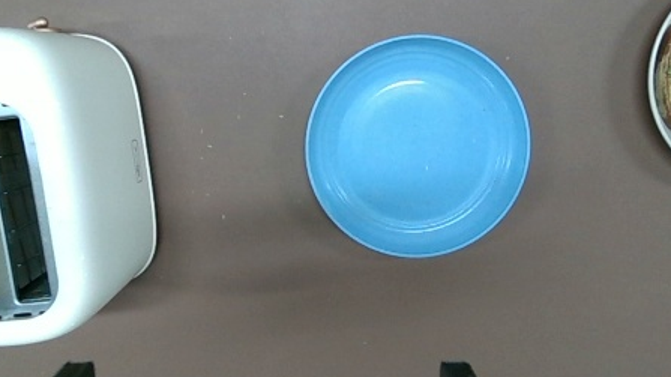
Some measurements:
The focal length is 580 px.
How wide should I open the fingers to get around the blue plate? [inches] about 7.8 inches
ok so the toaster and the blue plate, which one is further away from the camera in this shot the blue plate
